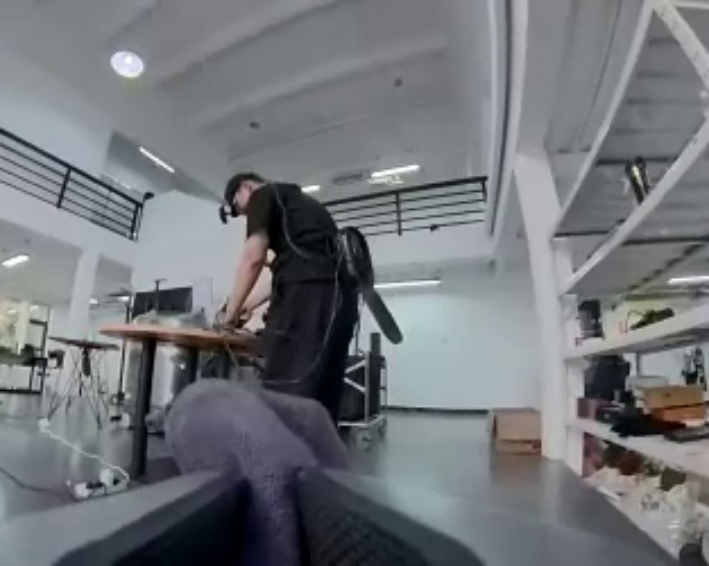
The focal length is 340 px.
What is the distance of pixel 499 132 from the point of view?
2954 millimetres

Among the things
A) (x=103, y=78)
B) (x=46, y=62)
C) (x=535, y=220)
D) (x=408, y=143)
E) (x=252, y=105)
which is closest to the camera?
(x=535, y=220)

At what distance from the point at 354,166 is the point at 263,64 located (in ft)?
11.147

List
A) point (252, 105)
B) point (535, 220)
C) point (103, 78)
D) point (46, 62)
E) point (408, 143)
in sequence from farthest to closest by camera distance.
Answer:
point (408, 143) > point (252, 105) > point (103, 78) > point (46, 62) > point (535, 220)

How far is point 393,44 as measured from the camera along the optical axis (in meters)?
5.061

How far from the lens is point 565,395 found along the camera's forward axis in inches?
86.74

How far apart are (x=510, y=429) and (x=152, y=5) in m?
6.840

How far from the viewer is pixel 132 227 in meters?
5.230

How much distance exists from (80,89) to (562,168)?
6983 mm

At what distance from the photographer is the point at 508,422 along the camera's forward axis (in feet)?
8.221

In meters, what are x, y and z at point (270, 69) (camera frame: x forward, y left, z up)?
(5.352, 1.301, 3.788)

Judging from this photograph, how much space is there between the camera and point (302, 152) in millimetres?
7592

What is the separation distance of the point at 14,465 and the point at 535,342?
20.561 ft

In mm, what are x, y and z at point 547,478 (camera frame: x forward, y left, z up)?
(1724, -1136, -1065)

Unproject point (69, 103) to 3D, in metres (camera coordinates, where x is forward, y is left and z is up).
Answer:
(4.156, 4.660, 3.250)

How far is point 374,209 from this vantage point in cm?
585.1

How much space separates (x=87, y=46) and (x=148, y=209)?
10.489 feet

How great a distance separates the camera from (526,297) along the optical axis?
5.580 m

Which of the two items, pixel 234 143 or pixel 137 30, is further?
pixel 234 143

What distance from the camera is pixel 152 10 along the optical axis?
12.594 ft

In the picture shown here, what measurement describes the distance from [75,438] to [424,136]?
25.205 ft

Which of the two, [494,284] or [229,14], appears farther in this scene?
[494,284]

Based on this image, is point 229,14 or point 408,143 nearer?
point 229,14
